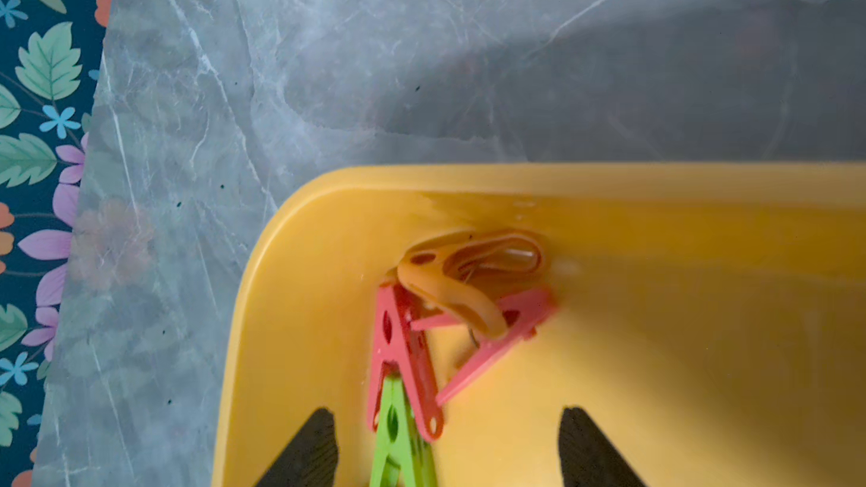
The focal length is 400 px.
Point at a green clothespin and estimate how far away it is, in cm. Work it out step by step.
Location: (401, 436)
Endpoints: (374, 457), (434, 463)
Size in the image = sqrt((434 - 374)^2 + (463 - 457)^2) = 60 px
Real size ≈ 2.3 cm
Distance from the camera = focal length * real size / size in the image = 400 * 2.3 / 60 = 15.3 cm
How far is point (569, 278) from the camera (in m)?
0.135
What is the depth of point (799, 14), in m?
0.112
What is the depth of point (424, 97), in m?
0.178
